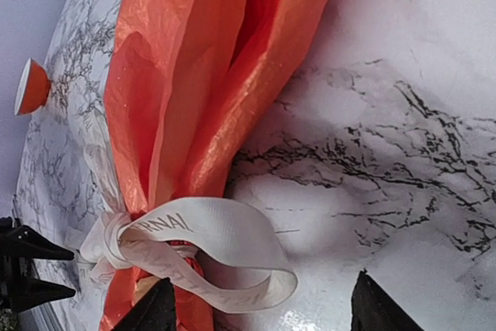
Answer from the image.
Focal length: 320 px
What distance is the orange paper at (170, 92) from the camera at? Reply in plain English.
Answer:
The distance from the camera to the orange paper at (170, 92) comes out to 0.12 m.
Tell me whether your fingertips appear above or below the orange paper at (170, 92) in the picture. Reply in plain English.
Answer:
In the picture, the fingertips are below the orange paper at (170, 92).
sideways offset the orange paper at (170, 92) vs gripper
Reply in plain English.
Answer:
The left/right gap between the gripper fingers and the orange paper at (170, 92) measures 0.04 m left.
